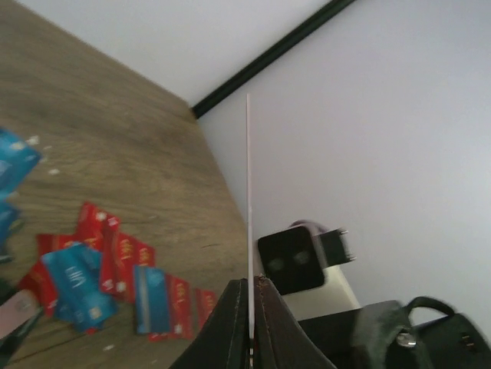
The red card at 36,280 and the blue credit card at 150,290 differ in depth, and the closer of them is the red card.
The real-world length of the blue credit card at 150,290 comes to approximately 8.3 cm.
